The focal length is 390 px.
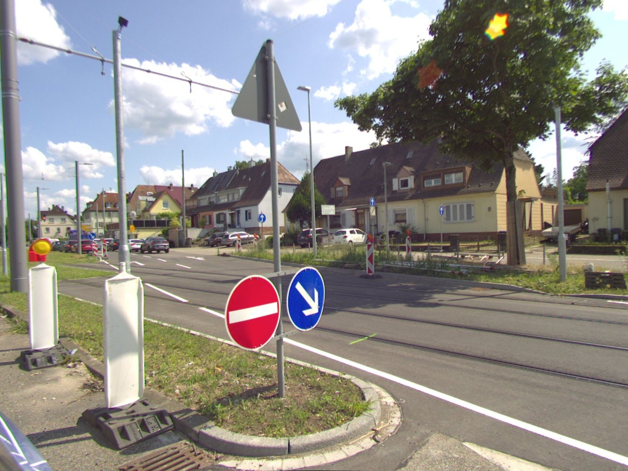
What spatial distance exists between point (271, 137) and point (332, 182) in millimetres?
38366

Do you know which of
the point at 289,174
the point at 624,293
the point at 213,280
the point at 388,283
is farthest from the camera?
the point at 289,174

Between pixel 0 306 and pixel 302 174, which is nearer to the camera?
pixel 0 306

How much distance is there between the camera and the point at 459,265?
12628mm

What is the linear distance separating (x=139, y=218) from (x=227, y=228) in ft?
106

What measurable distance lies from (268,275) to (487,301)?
869 cm

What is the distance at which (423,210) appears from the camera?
1230 inches

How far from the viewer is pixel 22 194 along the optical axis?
11622 millimetres

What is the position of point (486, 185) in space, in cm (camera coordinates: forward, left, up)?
(2761, -1221, 342)

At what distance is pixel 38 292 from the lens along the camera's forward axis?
11.4 m

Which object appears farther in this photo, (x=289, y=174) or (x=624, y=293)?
(x=289, y=174)

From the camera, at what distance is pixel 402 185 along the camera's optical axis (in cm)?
3430

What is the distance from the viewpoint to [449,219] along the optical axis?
29.7 metres

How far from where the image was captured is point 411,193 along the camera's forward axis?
106 feet

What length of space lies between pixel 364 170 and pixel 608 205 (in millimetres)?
20698

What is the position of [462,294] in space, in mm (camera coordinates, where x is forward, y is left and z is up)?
(9110, -3458, -1327)

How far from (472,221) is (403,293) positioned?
69.4 ft

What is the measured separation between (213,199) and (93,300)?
50141 millimetres

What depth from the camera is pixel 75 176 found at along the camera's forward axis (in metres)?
36.8

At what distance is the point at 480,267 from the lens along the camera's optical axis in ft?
39.8

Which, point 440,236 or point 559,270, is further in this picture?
point 440,236

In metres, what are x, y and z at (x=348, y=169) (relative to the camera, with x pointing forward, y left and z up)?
(41.14, -3.67, 6.77)

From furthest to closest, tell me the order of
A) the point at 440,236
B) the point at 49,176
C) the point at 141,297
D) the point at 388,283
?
the point at 49,176
the point at 440,236
the point at 388,283
the point at 141,297
